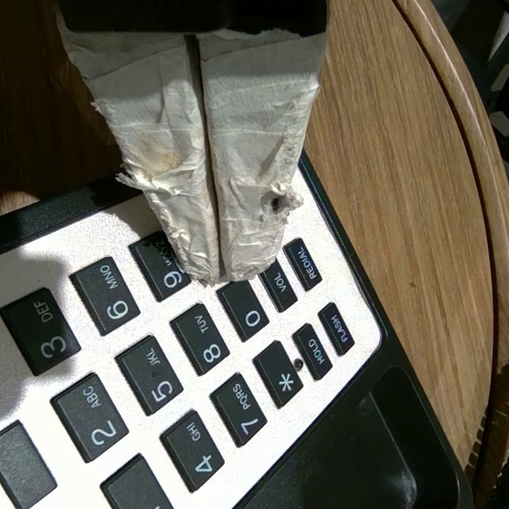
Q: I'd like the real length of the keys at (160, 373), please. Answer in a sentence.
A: I make the keys at (160, 373) about 15 millimeters.
